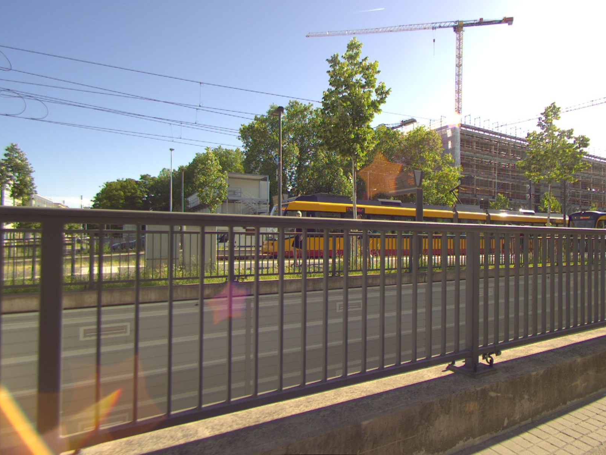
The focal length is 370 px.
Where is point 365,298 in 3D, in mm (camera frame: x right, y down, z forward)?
(1534, 1660, 9054)

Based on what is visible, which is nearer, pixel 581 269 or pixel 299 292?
pixel 581 269

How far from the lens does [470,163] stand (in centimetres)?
6752

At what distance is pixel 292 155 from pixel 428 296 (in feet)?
152

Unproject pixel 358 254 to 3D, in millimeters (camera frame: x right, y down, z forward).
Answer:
(325, 153, 2159)

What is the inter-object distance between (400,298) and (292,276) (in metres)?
3.14

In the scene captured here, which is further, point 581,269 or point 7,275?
point 7,275

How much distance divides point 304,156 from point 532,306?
47.3 metres

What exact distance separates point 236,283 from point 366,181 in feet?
149

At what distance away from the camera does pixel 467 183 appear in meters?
64.0

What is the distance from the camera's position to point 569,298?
10.7 feet

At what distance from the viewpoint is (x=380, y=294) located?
9273mm

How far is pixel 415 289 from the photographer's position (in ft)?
32.1

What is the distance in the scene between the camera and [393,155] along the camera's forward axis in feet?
180

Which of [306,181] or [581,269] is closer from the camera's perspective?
[581,269]

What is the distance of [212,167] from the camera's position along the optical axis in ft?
77.5

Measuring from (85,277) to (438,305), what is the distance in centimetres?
867

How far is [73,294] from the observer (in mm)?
6319

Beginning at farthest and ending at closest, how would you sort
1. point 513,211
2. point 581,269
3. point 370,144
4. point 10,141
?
point 513,211
point 10,141
point 370,144
point 581,269

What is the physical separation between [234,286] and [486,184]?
68870 mm

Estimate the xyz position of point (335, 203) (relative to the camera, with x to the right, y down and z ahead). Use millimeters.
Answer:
(1770, -1214, 19881)

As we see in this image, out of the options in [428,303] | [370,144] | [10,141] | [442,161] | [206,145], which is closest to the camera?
[428,303]

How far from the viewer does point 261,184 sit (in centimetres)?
4725
